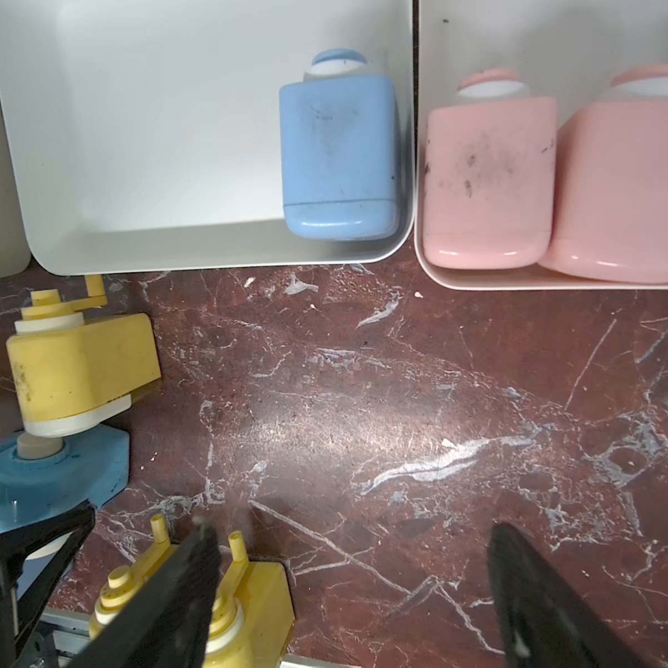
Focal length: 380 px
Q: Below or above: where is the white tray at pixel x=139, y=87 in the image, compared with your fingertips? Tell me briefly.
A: The white tray at pixel x=139, y=87 appears above the fingertips in the image.
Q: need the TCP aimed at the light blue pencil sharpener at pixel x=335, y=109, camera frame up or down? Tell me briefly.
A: It's up.
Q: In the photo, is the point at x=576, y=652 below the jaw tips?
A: Yes.
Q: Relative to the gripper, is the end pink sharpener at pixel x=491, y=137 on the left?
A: No
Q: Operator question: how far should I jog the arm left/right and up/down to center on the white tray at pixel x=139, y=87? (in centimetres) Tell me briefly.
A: 15.2 centimetres to the left and 11.2 centimetres up, roughly.
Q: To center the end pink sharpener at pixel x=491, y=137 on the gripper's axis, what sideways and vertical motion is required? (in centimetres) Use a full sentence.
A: Move the gripper 5.6 centimetres to the right and 8.4 centimetres up.
